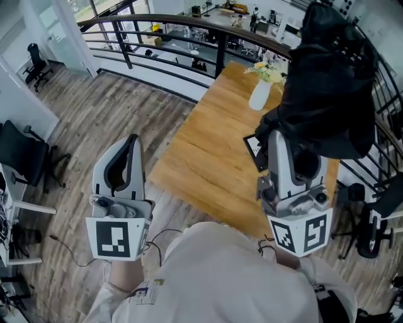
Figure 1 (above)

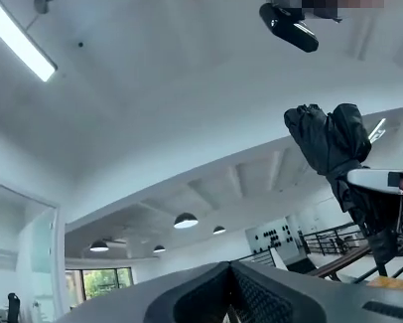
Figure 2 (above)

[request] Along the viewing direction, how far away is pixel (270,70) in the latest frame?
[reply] Approximately 5.9 ft
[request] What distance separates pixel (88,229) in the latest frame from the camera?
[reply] Approximately 13.2 ft
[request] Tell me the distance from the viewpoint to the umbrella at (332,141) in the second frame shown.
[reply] Approximately 0.6 ft
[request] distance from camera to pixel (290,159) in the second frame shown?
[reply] Approximately 15.1 ft
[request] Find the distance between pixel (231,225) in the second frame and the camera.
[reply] Approximately 20.3 ft
